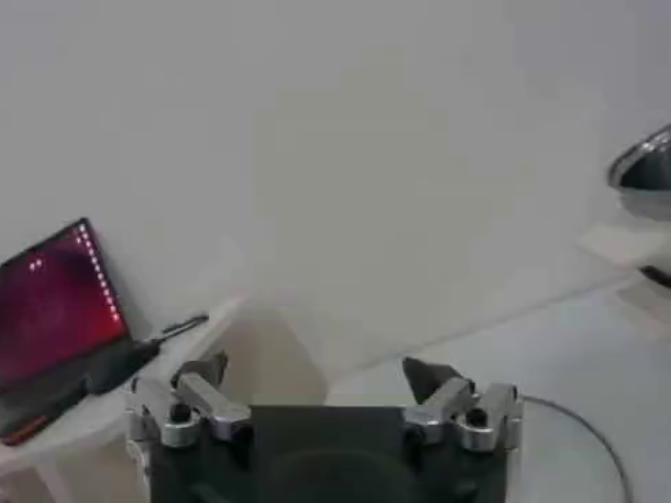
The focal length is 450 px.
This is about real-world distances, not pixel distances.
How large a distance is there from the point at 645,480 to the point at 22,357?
100.4 centimetres

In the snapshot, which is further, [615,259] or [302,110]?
[302,110]

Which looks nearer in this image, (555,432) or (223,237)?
(555,432)

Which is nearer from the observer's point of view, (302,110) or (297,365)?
(302,110)

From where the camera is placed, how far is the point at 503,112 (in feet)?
2.08

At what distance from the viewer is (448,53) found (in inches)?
24.66

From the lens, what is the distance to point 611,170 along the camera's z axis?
1.279ft

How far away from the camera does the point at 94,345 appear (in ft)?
2.66

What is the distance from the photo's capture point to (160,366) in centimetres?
56.6

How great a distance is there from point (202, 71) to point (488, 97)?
1.408 ft

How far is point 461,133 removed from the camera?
25.67 inches

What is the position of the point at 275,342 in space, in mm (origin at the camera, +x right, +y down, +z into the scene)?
(-109, 163, 803)

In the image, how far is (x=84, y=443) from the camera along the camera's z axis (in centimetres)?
42.8

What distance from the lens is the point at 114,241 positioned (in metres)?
0.81

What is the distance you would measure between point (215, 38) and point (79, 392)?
555 millimetres

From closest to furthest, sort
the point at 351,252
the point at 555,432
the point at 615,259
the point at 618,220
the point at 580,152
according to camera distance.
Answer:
the point at 615,259 < the point at 618,220 < the point at 555,432 < the point at 580,152 < the point at 351,252

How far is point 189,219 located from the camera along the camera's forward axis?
0.77m

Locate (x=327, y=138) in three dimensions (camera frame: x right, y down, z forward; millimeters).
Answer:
(-14, -172, 690)

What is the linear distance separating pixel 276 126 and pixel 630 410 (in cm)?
56.4

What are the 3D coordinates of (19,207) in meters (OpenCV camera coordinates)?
(-0.625, -0.088, 0.834)

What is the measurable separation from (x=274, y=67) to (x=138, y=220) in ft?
1.20

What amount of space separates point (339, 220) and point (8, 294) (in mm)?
701

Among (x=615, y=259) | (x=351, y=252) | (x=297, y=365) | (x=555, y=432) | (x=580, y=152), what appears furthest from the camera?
(x=297, y=365)
